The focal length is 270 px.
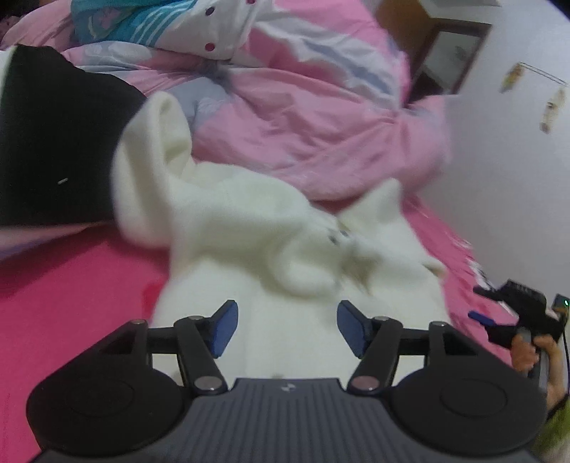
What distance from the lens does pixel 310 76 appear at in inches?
19.46

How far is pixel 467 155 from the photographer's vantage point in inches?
53.18

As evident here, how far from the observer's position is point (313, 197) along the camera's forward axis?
0.476 meters

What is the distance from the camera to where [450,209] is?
1.462m

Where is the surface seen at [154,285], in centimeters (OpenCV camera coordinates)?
(-12.7, 3.7, 23.6)

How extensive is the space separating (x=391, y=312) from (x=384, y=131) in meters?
0.389

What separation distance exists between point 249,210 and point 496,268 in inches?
60.70

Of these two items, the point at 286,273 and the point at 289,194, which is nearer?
the point at 286,273

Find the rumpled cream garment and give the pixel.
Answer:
(249, 228)

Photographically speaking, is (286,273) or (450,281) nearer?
(286,273)

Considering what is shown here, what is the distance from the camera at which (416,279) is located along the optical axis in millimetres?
386

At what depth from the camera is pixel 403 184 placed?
51.4 centimetres

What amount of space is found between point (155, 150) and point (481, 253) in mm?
1648

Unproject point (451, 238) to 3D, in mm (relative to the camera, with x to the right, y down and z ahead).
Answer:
(549, -30, 762)

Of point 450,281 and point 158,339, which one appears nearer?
point 158,339

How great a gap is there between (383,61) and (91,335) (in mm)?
767

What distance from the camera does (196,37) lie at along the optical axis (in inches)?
16.13

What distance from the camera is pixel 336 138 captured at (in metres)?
0.492
